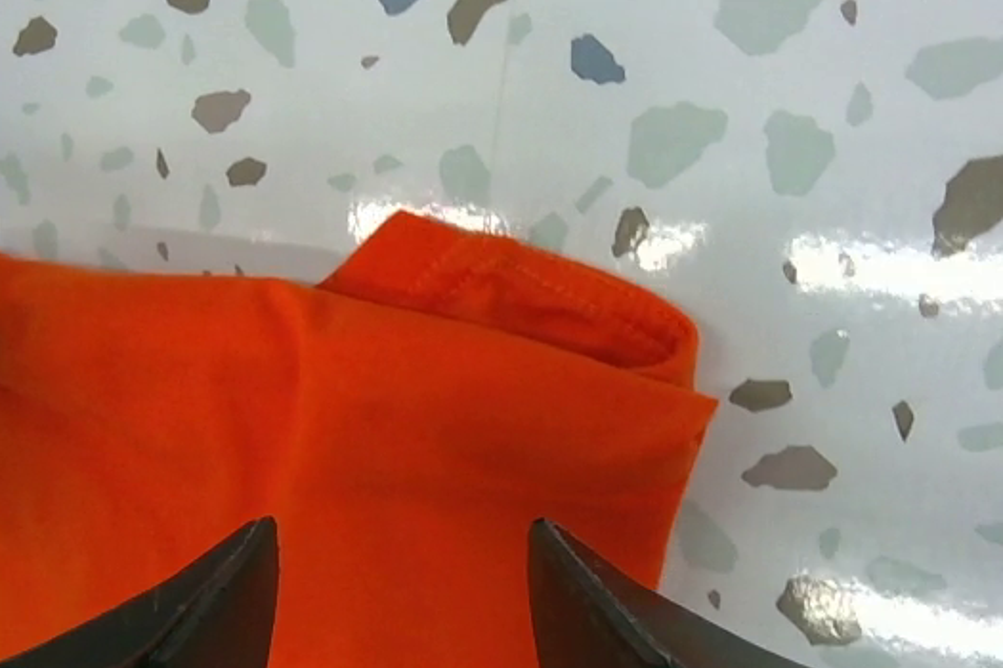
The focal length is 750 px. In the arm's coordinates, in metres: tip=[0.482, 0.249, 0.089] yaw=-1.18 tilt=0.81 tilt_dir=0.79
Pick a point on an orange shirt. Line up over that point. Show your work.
Orange shirt: at (392, 438)
Where the gripper would land: (468, 495)
Gap right in the image: about -0.018 m
Gap up in the image: about 0.015 m
Image right, in the arm's axes = (cos(yaw), sin(yaw)) = (cos(-1.18), sin(-1.18)) = (0.381, -0.925)
Image up, in the arm's axes = (-sin(yaw), cos(yaw)) = (0.925, 0.381)
Move = gap right * image right + gap up * image up = -0.018 * (0.381, -0.925) + 0.015 * (0.925, 0.381) = (0.007, 0.022) m
New position = tip + move = (0.482, 0.249) + (0.007, 0.022) = (0.489, 0.271) m
Length of the move = sqrt(0.007^2 + 0.022^2) = 0.023 m
Lined up already (within 0.02 m)? 0.023 >= 0.02, so no
